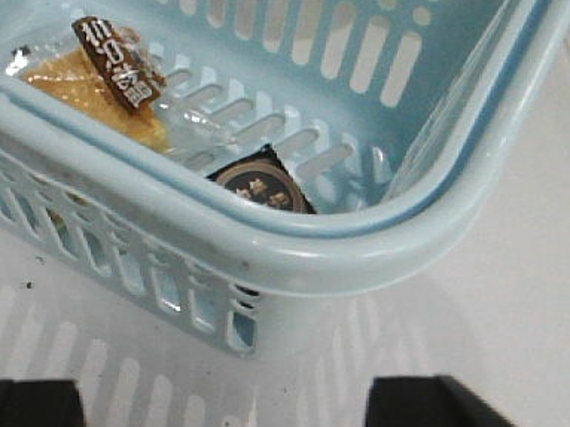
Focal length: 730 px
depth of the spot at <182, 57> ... 460 millimeters
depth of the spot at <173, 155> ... 421 millimeters
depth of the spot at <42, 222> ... 335 millimeters
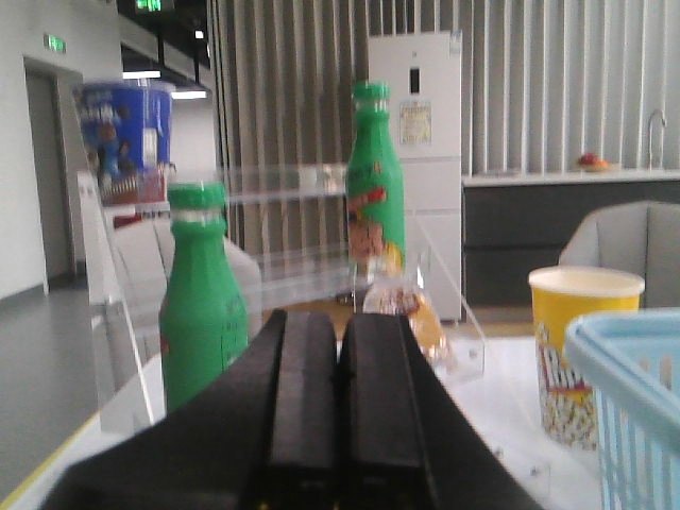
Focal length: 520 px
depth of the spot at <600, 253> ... 1728 millimeters
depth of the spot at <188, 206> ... 382 millimeters
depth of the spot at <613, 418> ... 377 millimeters
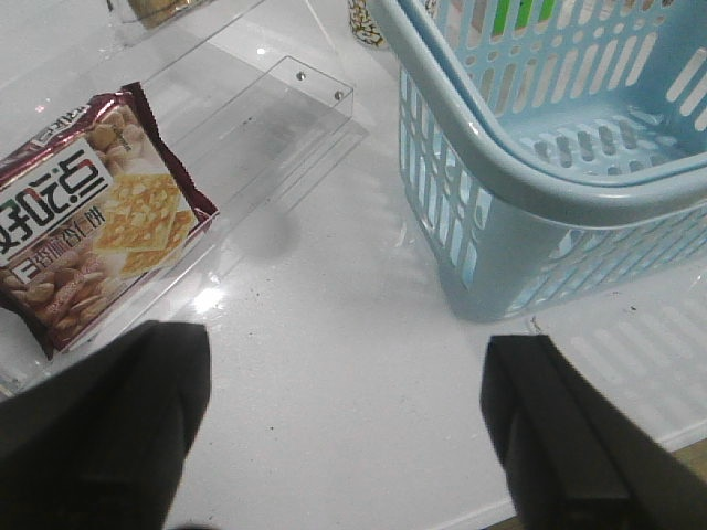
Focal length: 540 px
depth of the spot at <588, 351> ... 383 millimeters
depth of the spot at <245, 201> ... 454 millimeters
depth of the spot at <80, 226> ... 332 millimeters
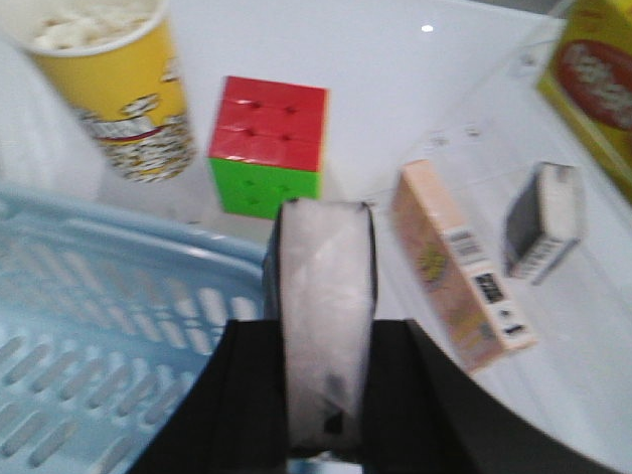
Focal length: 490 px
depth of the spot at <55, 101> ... 505 millimeters
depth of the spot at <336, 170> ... 490 millimeters
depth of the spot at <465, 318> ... 370 millimeters
